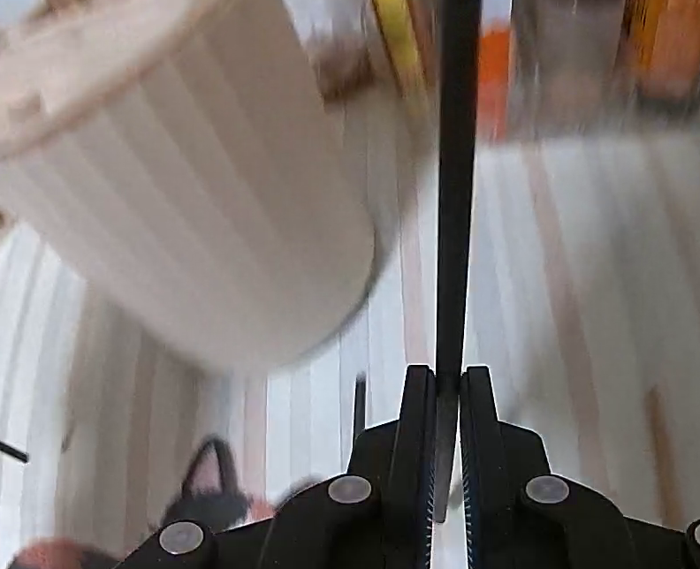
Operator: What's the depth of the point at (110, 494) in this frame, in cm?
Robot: 31.0
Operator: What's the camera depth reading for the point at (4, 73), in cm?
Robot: 16.3
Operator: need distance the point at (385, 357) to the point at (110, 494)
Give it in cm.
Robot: 20.2
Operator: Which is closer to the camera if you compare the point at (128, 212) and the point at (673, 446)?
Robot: point at (128, 212)
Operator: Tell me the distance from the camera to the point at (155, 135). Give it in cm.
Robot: 15.4
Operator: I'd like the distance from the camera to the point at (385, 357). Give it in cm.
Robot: 30.2
